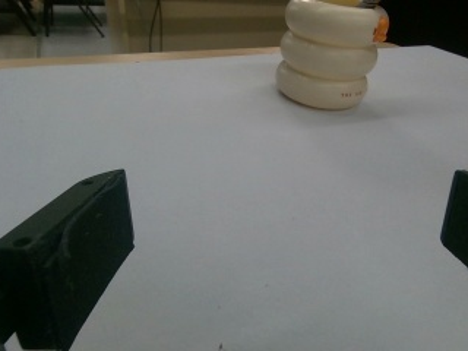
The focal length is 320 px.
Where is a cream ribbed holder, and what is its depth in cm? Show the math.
Position in the image: (329, 51)
Edges: (281, 49), (375, 63)
Apparent size = sqrt((375 - 281)^2 + (63 - 49)^2) = 95 px
Physical size ≈ 9.6 cm
Distance from the camera = focal length * physical size / apparent size = 320 * 9.6 / 95 = 32.3 cm
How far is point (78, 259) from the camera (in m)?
0.066
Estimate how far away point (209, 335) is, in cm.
13.7
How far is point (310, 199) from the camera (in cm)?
21.9
